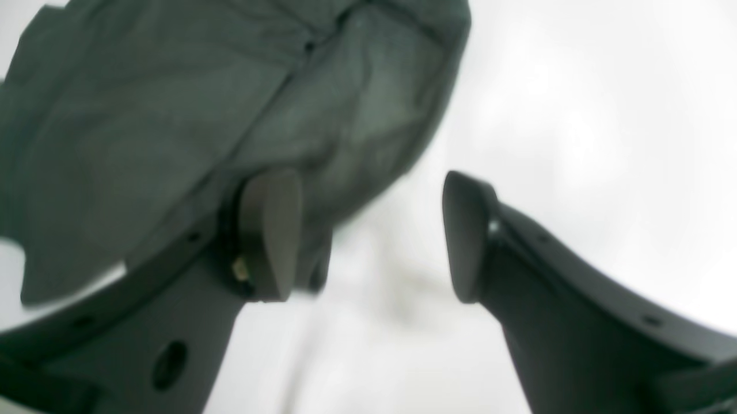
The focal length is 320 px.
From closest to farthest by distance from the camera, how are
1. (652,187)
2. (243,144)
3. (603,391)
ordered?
(603,391) → (652,187) → (243,144)

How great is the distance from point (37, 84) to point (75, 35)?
6.1 cm

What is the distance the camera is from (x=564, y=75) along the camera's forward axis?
0.21m

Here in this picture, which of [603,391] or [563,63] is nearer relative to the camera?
[603,391]

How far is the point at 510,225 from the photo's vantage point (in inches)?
3.13

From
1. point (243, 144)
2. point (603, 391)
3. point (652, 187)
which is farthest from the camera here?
point (243, 144)

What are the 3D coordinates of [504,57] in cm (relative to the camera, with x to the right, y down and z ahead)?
(9.4, -10.5, 21.9)

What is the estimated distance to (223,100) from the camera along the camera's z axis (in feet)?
0.85

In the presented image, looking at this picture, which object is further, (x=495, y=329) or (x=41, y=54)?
(x=41, y=54)

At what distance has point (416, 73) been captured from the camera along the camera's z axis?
0.746 feet

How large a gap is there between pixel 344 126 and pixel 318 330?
0.461 feet

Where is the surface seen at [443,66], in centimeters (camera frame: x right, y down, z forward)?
(5.3, -10.0, 22.4)

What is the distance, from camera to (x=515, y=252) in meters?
0.07

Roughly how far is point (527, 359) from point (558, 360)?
0.43 inches

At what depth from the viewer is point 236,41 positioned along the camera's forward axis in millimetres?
272

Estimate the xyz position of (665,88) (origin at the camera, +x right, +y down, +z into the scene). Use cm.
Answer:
(18.1, -7.3, 19.1)

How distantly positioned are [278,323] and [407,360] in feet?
0.29

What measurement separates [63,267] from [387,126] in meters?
0.26

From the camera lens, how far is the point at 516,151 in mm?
202

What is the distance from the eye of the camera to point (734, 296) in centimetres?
15.9

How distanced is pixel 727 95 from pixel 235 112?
32.6 centimetres

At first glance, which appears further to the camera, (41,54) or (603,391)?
(41,54)

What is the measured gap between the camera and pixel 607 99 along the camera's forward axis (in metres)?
0.20
